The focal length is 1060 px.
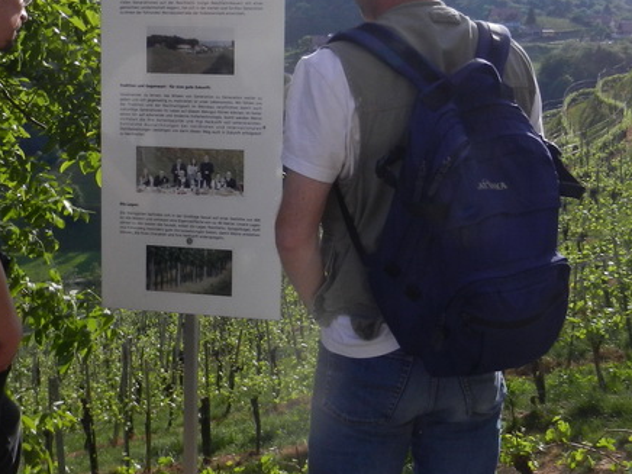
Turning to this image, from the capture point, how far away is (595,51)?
62288 millimetres

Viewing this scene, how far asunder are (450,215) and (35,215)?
414 cm

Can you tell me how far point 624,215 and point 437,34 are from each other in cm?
1454

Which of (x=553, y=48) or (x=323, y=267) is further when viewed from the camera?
(x=553, y=48)

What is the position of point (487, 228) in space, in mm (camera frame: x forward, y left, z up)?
(2109, -342, 18)

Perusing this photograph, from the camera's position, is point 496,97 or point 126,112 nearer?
point 496,97

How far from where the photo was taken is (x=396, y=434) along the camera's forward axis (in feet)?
7.51

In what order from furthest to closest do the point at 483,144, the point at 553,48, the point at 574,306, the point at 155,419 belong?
the point at 553,48
the point at 155,419
the point at 574,306
the point at 483,144

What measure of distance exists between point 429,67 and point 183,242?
4.30 feet

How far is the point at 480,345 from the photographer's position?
2.11 m

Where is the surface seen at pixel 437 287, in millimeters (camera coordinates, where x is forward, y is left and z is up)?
(2120, -241, -100)

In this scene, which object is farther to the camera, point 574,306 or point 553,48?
point 553,48

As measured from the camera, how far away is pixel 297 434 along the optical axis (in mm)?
17485

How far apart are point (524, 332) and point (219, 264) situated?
1.32 m

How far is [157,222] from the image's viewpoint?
3.26 m

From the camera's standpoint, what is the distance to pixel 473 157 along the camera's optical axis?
210 cm

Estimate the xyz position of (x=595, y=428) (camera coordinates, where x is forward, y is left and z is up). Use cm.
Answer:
(1162, -303, -207)

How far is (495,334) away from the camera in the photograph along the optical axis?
2105 mm

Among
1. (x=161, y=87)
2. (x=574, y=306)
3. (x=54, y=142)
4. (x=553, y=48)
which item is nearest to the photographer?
(x=161, y=87)

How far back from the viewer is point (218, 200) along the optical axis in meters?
3.19

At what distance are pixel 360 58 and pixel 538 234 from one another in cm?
51

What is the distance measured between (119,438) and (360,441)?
1832cm

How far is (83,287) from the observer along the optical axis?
6.08m
